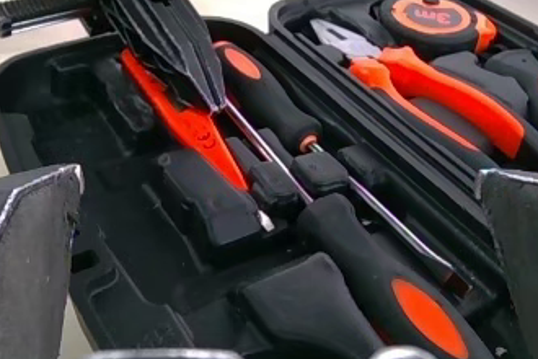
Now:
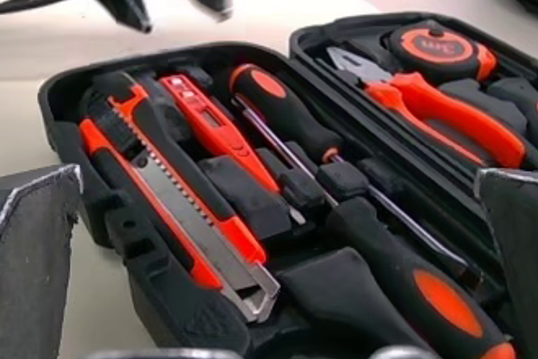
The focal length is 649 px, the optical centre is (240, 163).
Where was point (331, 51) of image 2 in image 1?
[315, 24]
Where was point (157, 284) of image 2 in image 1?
[99, 305]
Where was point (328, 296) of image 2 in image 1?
[301, 314]
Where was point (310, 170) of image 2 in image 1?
[284, 162]
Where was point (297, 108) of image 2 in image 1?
[273, 90]
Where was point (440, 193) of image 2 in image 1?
[428, 185]
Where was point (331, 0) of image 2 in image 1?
out of view
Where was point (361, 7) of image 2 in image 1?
out of view
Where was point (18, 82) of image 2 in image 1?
out of view
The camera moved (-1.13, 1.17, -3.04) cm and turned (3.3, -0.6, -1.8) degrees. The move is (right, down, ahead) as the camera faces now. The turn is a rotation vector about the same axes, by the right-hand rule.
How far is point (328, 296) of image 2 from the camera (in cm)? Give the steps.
Same point in image 1: (301, 314)
Lens distortion: small
With the camera's turn undone = (301, 314) rotated by (-3.3, 0.6, 1.8) degrees = (303, 356)
Parallax in y = 356 - 296 = 60 px
Pixels from centre = 356 - 163 = 193 px
Depth = (focal length * move down - pixels from centre * move ahead) / parallax = (649 * 1.17 - 193 * (-3.04)) / 60 = (759.33 - (-586.72)) / 60 = 1346.05 / 60 = 22.4 cm
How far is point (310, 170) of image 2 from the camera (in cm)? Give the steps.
Same point in image 1: (284, 162)
Lens distortion: small
With the camera's turn undone = (284, 162) rotated by (-3.3, 0.6, 1.8) degrees = (290, 201)
Parallax in y = 201 - 170 = 31 px
Pixels from centre = 201 - 163 = 38 px
Depth = (focal length * move down - pixels from centre * move ahead) / parallax = (649 * 1.17 - 38 * (-3.04)) / 31 = (759.33 - (-115.52)) / 31 = 874.85 / 31 = 28.2 cm
